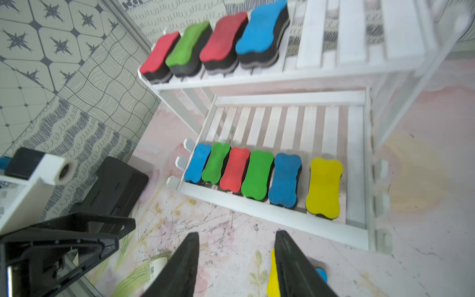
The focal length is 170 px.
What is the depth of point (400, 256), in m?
0.265
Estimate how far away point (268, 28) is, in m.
0.150
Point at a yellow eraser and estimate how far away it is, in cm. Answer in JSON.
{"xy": [322, 203], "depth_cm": 20.3}
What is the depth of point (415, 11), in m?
0.123
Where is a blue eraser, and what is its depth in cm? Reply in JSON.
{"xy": [282, 192], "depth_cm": 22.5}
